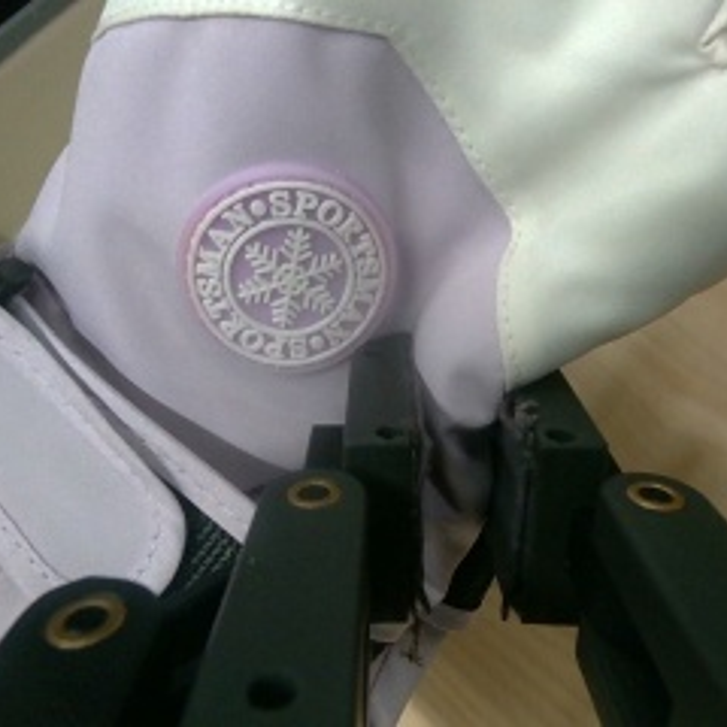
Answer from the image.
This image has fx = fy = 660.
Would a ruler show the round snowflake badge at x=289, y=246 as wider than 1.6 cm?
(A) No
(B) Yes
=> B
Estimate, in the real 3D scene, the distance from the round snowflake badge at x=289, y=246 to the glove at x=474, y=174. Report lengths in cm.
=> 2.7 cm
